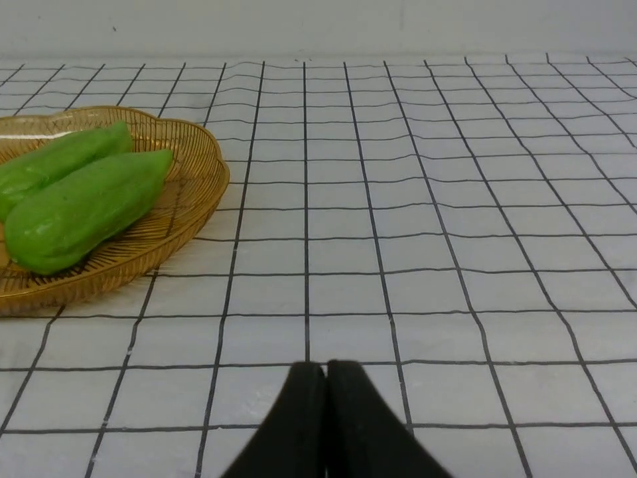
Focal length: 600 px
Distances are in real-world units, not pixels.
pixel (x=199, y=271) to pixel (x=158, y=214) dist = 76 mm
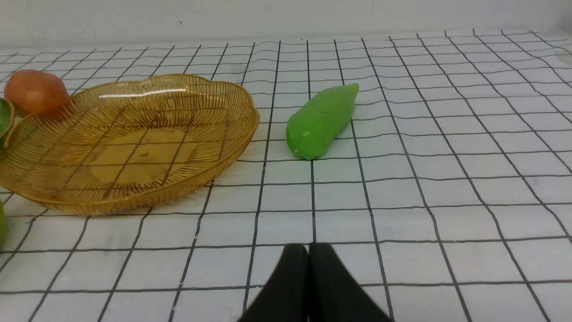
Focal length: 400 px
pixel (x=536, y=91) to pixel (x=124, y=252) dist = 520 mm
